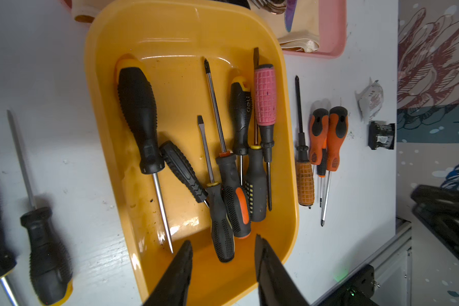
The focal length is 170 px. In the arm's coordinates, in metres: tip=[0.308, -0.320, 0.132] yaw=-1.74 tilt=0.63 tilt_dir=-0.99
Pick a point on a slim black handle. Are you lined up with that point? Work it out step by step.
Slim black handle: pixel (219, 225)
Where the gripper would land, going straight down: (177, 191)
Gap right in the picture ≈ 0.038 m
Gap up in the picture ≈ -0.032 m
Picture right, in the arm's axes = (cos(yaw), sin(yaw)) = (cos(-1.74), sin(-1.74)) = (-0.168, -0.986)
Picture up, in the arm's axes = (-sin(yaw), cos(yaw)) = (0.986, -0.168)
Move = gap right × picture right + gap up × picture up = 0.038 × (-0.168, -0.986) + (-0.032) × (0.986, -0.168) = (-0.038, -0.032) m
Target = tip + move = (0.308, -0.320) + (-0.038, -0.032) = (0.270, -0.352) m
Length of the move = √((-0.038)² + (-0.032)²) = 0.050 m
Lined up (within 0.02 m)? 0.050 ≥ 0.02, so no
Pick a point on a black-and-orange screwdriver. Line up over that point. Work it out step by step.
Black-and-orange screwdriver: pixel (235, 203)
Where the gripper would land, going straight down: (177, 191)
Gap right in the picture ≈ 0.057 m
Gap up in the picture ≈ -0.014 m
Picture right, in the arm's axes = (cos(yaw), sin(yaw)) = (cos(-1.74), sin(-1.74)) = (-0.168, -0.986)
Picture up, in the arm's axes = (-sin(yaw), cos(yaw)) = (0.986, -0.168)
Move = gap right × picture right + gap up × picture up = 0.057 × (-0.168, -0.986) + (-0.014) × (0.986, -0.168) = (-0.023, -0.054) m
Target = tip + move = (0.308, -0.320) + (-0.023, -0.054) = (0.285, -0.374) m
Length of the move = √((-0.023)² + (-0.054)²) = 0.059 m
Lined up before moving (within 0.02 m)? 0.059 ≥ 0.02, so no
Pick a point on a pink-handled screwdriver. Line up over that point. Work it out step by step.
Pink-handled screwdriver: pixel (264, 96)
Where the gripper would land, going straight down: (177, 191)
Gap right in the picture ≈ 0.072 m
Gap up in the picture ≈ 0.094 m
Picture right, in the arm's axes = (cos(yaw), sin(yaw)) = (cos(-1.74), sin(-1.74)) = (-0.168, -0.986)
Picture up, in the arm's axes = (-sin(yaw), cos(yaw)) = (0.986, -0.168)
Move = gap right × picture right + gap up × picture up = 0.072 × (-0.168, -0.986) + 0.094 × (0.986, -0.168) = (0.081, -0.087) m
Target = tip + move = (0.308, -0.320) + (0.081, -0.087) = (0.389, -0.407) m
Length of the move = √(0.081² + (-0.087)²) = 0.119 m
Lined up before moving (within 0.02 m)? 0.119 ≥ 0.02, so no
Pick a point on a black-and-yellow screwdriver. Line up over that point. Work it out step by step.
Black-and-yellow screwdriver: pixel (138, 115)
Where the gripper would land, going straight down: (177, 191)
Gap right in the picture ≈ -0.037 m
Gap up in the picture ≈ 0.074 m
Picture right, in the arm's axes = (cos(yaw), sin(yaw)) = (cos(-1.74), sin(-1.74)) = (-0.168, -0.986)
Picture up, in the arm's axes = (-sin(yaw), cos(yaw)) = (0.986, -0.168)
Move = gap right × picture right + gap up × picture up = -0.037 × (-0.168, -0.986) + 0.074 × (0.986, -0.168) = (0.079, 0.024) m
Target = tip + move = (0.308, -0.320) + (0.079, 0.024) = (0.387, -0.296) m
Length of the move = √(0.079² + 0.024²) = 0.083 m
Lined up before moving (within 0.02 m)? 0.083 ≥ 0.02, so no
